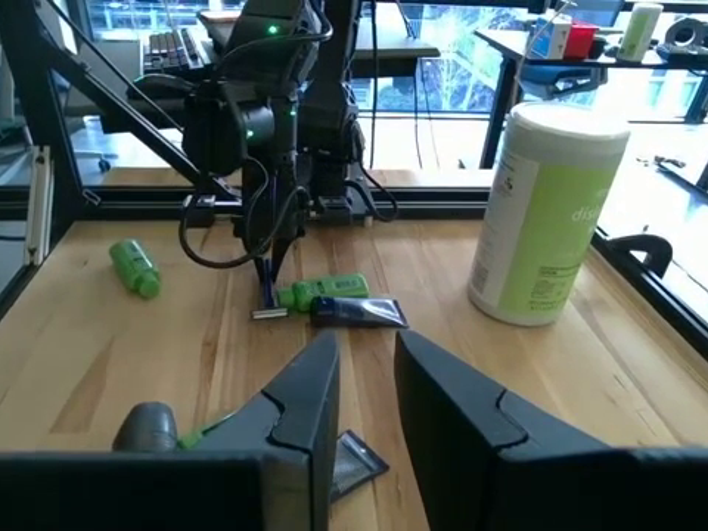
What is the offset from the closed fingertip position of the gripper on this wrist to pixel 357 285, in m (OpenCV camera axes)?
(-0.001, 0.004, 0.416)

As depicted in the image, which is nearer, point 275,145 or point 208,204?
point 275,145

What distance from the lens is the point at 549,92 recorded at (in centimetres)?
312.0

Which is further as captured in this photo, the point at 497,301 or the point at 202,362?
the point at 497,301

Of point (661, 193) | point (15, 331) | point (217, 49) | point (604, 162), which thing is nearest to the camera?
point (604, 162)

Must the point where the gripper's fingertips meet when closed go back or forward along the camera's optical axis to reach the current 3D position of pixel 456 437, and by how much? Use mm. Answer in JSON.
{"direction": "back", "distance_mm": 40}

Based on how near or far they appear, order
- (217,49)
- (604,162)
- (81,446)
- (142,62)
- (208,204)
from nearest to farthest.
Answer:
(81,446)
(604,162)
(208,204)
(142,62)
(217,49)

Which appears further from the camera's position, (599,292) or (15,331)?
(599,292)

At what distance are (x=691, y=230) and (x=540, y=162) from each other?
2602 mm

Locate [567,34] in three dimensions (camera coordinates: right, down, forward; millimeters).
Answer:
(911, -992, 2079)

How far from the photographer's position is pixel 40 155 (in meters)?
0.570

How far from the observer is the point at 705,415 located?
0.441 metres

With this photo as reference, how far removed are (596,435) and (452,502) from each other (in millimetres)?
405

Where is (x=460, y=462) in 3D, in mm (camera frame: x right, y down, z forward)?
(15, 28, 69)

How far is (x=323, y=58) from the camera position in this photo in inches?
23.04

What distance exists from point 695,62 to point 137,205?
2579 millimetres

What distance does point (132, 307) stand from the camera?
499 mm

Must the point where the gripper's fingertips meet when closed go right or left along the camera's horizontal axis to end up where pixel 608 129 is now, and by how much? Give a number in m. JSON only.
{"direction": "right", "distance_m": 0.214}

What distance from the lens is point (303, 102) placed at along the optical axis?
23.68 inches

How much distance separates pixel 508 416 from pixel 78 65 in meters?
0.627

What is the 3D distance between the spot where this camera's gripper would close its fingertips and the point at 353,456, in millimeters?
289

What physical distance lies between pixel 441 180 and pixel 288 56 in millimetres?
426

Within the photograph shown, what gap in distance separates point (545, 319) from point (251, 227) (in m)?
0.323

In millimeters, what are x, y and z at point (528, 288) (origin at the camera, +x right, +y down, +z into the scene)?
(177, 23, 495)

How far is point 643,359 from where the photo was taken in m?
0.497

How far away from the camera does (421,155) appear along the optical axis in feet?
10.025

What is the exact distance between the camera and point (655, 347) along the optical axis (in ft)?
1.683
